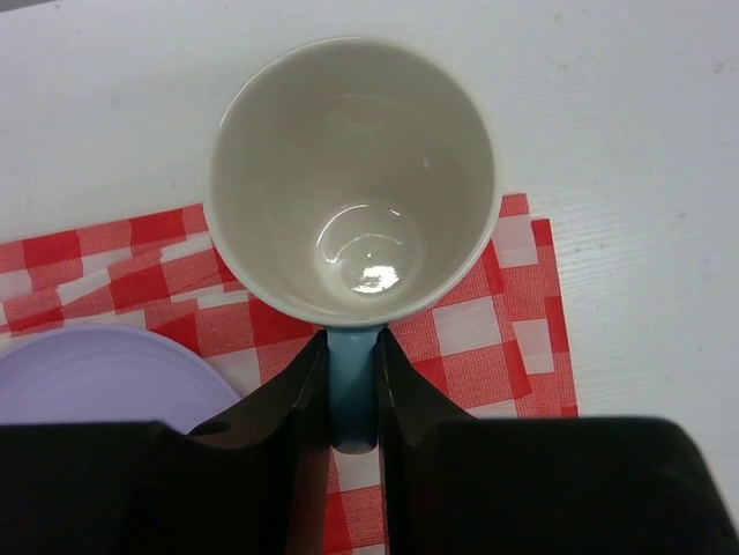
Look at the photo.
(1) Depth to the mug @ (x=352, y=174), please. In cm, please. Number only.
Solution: 17.2
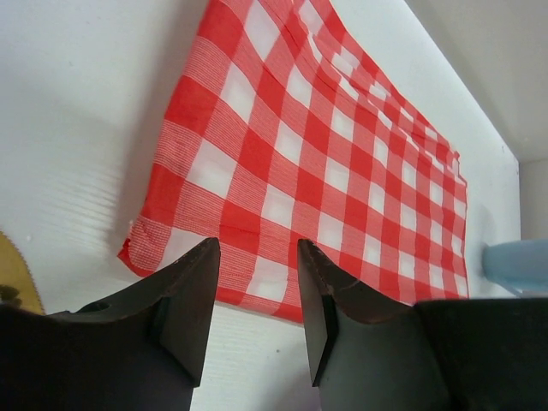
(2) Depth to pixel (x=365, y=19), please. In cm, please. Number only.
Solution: 39.6
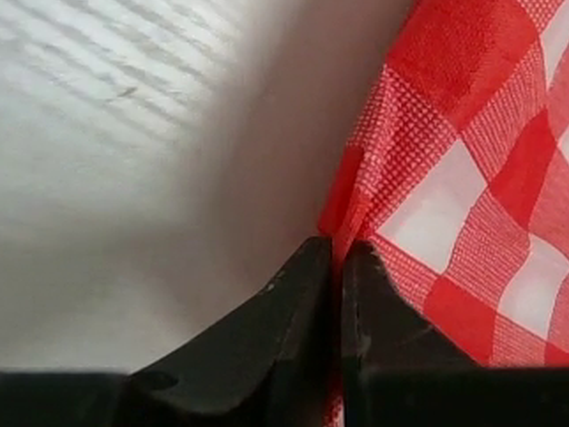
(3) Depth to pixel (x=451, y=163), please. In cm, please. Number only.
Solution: 17.4
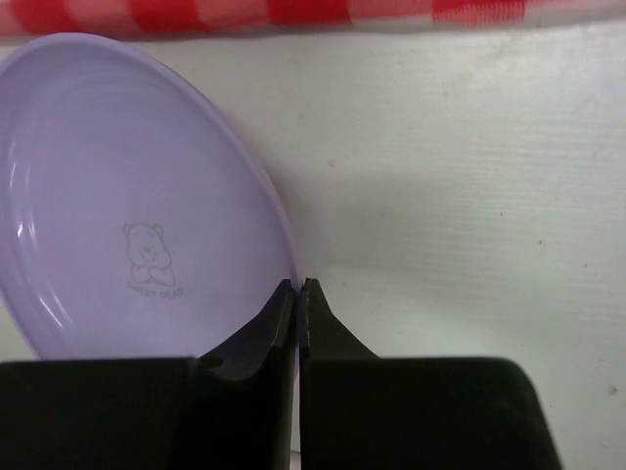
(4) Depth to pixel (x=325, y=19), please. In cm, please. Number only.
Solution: 15.8
